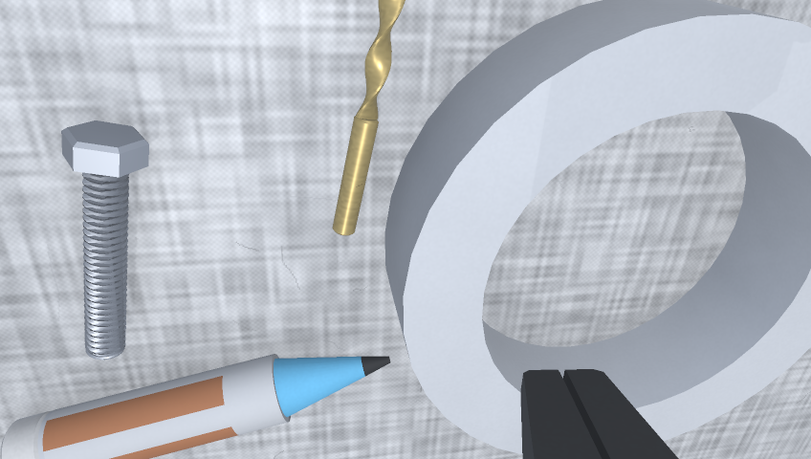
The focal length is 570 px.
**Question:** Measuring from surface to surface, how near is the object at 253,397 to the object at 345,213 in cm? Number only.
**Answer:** 3

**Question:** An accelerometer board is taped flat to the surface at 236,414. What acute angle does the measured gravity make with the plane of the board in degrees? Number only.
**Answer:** 70

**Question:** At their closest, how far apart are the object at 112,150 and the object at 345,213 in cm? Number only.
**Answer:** 4

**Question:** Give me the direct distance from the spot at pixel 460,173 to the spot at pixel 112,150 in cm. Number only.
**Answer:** 6

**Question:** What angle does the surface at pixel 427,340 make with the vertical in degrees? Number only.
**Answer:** 90

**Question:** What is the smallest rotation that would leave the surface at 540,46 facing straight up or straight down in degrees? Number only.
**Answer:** 90

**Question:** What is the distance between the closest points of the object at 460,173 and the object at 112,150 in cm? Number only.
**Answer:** 5

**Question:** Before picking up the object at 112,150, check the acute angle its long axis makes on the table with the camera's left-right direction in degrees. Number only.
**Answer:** 76

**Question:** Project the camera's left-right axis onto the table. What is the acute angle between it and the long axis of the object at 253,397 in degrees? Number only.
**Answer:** 10

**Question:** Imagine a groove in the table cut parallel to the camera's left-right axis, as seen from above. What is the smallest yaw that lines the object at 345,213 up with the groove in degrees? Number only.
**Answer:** 77

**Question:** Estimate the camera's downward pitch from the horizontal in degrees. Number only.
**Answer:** 58

